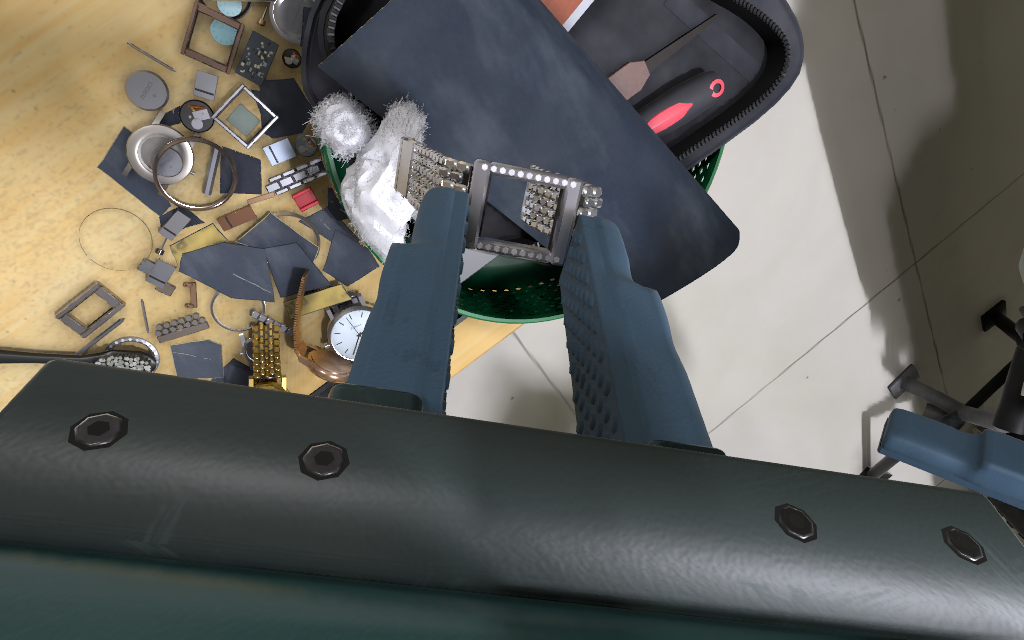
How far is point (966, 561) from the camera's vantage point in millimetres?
66

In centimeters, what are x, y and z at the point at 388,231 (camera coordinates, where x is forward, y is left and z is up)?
(29.1, 6.0, 4.3)

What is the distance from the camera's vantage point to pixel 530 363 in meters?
0.80

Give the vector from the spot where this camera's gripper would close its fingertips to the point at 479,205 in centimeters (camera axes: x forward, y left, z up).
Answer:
(-0.4, 0.9, 0.7)

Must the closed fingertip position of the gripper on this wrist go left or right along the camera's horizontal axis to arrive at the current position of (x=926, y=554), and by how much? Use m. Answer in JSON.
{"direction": "right", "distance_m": 0.044}

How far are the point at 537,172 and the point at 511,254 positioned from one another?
0.02 meters

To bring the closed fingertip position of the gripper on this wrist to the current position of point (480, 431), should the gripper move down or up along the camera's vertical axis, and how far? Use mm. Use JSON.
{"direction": "down", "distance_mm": 33}

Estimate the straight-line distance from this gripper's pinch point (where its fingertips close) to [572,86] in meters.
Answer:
0.15

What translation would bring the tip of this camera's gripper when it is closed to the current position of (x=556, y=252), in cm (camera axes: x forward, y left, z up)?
(0.1, -1.0, -0.4)

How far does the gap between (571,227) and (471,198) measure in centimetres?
2.6

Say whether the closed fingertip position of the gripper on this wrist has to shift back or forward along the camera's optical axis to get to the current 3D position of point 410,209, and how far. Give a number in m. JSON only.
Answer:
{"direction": "forward", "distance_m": 0.133}

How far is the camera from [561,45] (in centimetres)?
27.2

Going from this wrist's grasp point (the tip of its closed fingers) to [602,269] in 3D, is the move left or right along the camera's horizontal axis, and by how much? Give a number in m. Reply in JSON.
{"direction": "right", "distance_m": 0.018}

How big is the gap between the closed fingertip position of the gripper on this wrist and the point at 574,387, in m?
0.05

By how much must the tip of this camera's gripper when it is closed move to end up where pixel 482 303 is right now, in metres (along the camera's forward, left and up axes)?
(0.237, 0.020, -0.010)

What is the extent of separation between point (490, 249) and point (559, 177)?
0.080ft

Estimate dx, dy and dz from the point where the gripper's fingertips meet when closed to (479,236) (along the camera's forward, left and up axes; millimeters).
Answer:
(1, 9, 1)

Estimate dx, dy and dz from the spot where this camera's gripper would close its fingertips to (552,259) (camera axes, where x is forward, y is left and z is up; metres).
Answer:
(0.001, -0.009, -0.005)

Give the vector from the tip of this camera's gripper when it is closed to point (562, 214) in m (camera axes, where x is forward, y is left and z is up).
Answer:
(-0.002, -0.011, 0.005)

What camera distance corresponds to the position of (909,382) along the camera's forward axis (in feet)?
3.57
